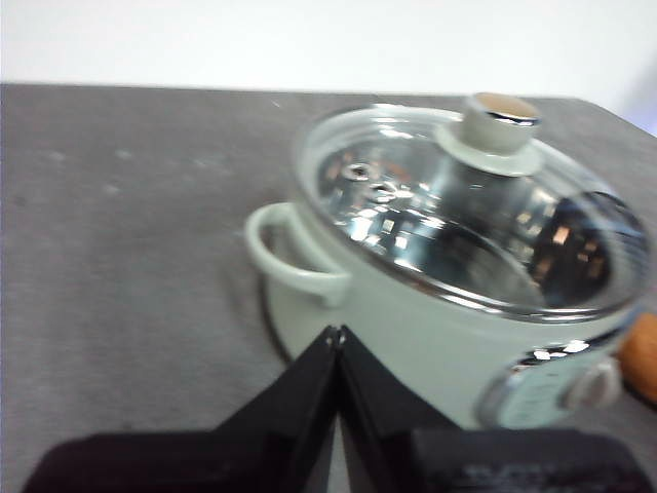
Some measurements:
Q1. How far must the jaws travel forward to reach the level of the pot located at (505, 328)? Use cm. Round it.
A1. It's 8 cm.

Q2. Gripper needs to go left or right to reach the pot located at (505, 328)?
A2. Hmm, right.

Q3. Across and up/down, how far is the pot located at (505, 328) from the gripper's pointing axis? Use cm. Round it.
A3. It's 8 cm right and 4 cm down in the gripper's frame.

